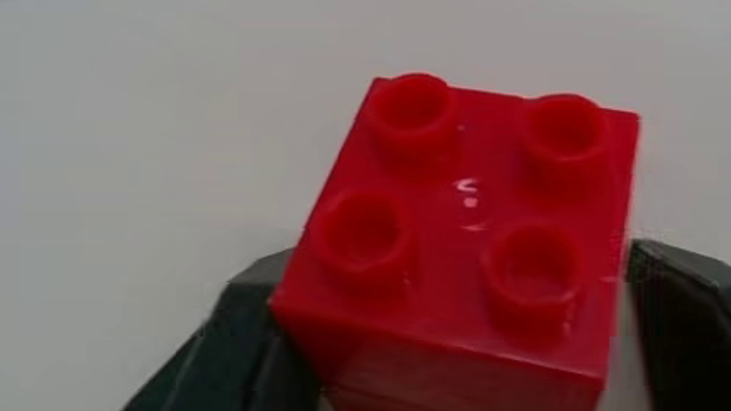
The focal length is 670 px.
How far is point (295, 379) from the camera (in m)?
0.07
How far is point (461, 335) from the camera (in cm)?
6.6
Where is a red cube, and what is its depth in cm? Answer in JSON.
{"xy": [444, 295], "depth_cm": 6.9}
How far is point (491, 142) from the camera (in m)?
0.08
